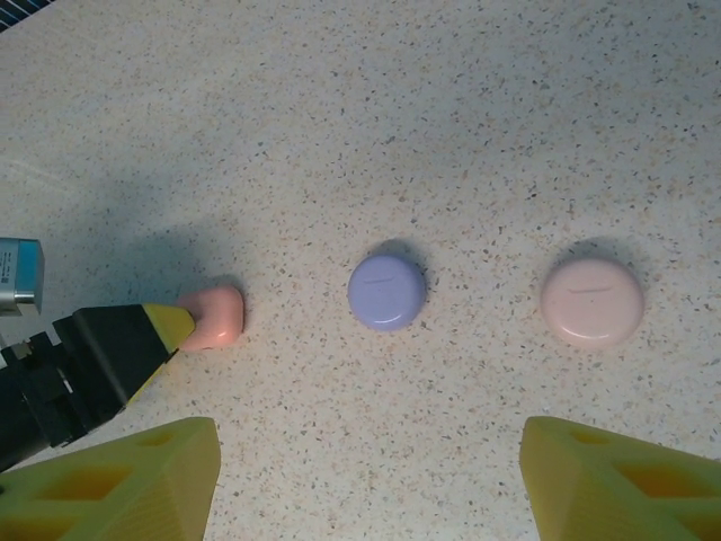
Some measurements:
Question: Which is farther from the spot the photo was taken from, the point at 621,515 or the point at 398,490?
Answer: the point at 398,490

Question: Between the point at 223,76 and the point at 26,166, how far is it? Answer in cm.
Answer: 26.0 cm

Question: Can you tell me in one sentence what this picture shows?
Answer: A speckled, light-coloured surface holds three smooth, rounded cases in coral pink, purple and pale pink, with a black and yellow gripper touching the coral one at the left and yellow gripper fingers showing at the bottom.

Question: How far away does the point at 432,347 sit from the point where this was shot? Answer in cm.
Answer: 27.3 cm

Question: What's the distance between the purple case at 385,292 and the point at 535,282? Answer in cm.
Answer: 8.8 cm

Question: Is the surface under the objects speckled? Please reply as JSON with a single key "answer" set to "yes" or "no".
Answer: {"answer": "yes"}

